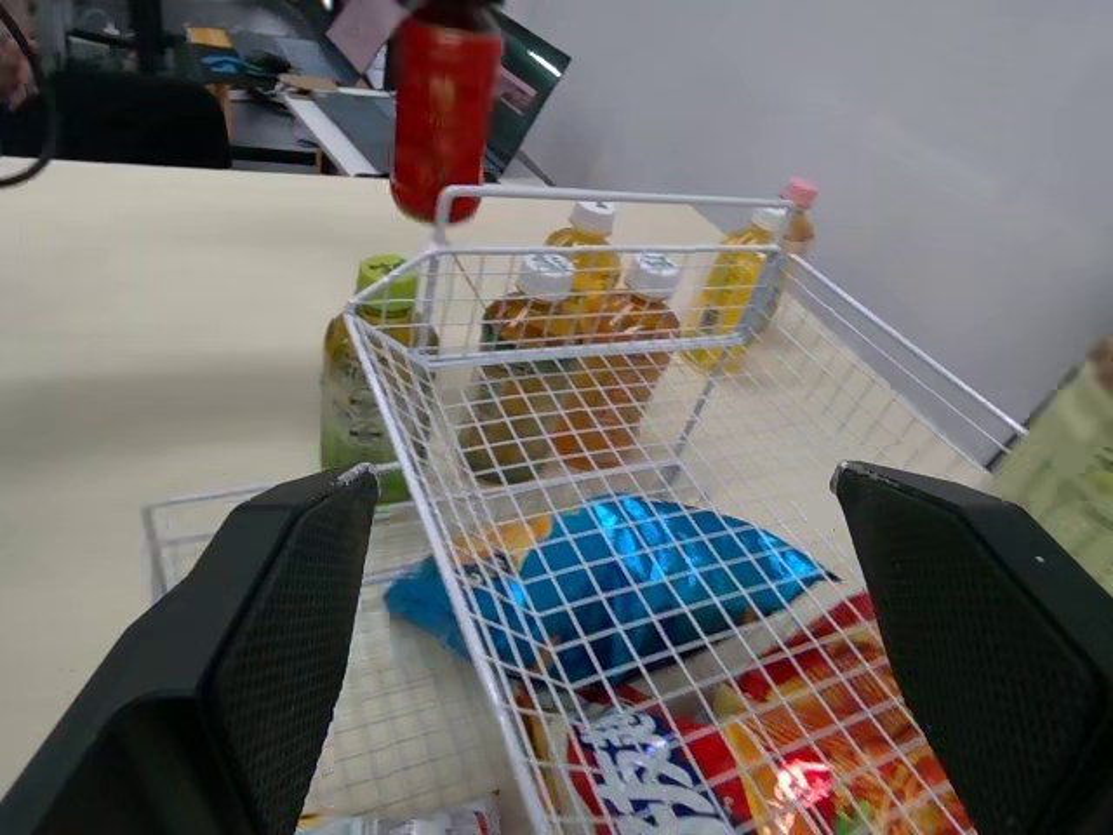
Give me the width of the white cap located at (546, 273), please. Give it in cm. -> I'd put it at 2.8 centimetres.
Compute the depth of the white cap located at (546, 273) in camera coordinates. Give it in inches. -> It's roughly 13.9 inches from the lens.
